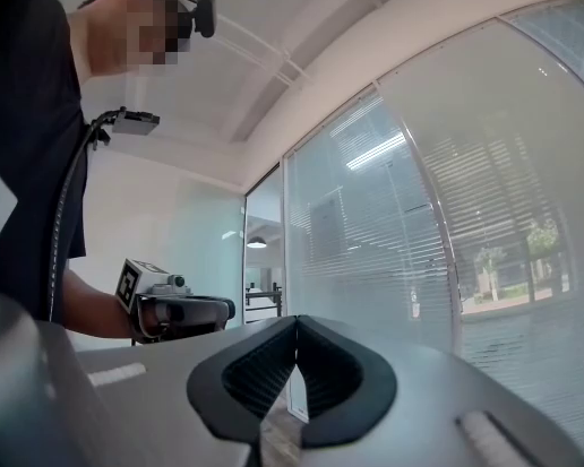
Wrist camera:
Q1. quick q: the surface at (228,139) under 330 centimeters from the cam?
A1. yes

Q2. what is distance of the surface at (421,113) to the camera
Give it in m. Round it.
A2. about 0.66 meters

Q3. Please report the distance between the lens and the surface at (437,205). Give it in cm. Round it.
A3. about 59 centimeters

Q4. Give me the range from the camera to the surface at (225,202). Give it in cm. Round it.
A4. about 199 centimeters

